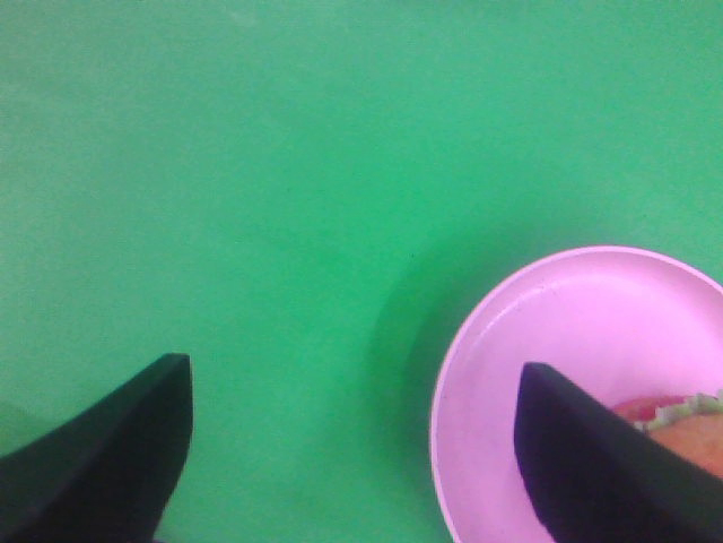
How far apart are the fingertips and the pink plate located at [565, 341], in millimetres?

~229 mm.

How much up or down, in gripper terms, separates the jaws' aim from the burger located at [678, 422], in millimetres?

Down: 94 mm.

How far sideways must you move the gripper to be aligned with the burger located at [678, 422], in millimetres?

Right: 147 mm.

